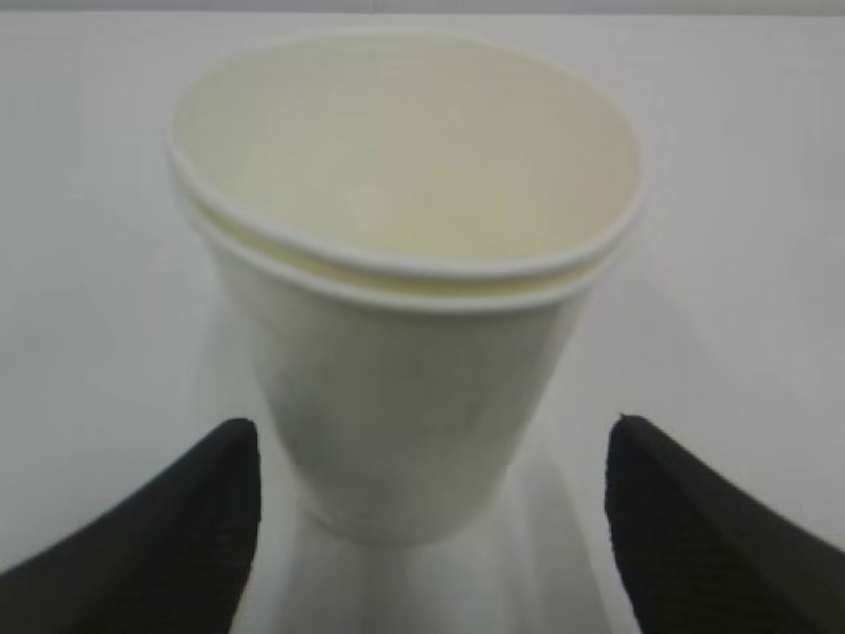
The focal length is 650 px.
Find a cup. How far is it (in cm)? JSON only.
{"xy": [405, 355], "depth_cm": 9.0}
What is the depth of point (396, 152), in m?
0.14
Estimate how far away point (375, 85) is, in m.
0.13
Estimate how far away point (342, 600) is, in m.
0.13
